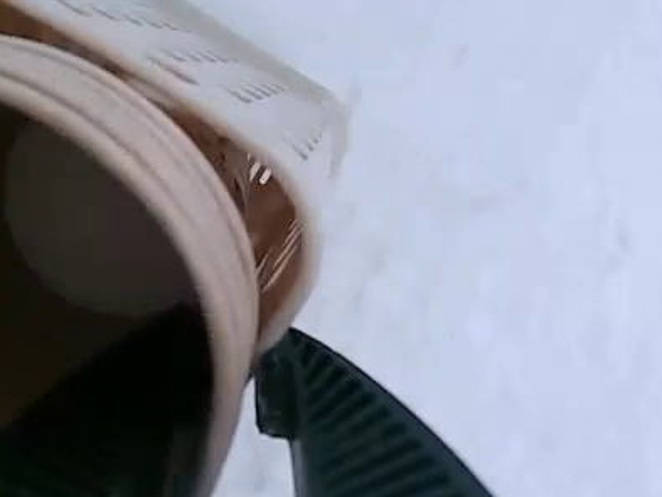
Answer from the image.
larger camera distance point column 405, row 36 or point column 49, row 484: point column 405, row 36
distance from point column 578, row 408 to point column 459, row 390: 4.9 centimeters
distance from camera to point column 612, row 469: 31.9 centimeters
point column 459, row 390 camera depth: 31.4 centimeters
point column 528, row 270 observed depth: 32.0 centimeters
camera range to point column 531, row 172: 32.4 centimeters
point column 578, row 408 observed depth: 31.9 centimeters
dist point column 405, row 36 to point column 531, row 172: 7.8 centimeters
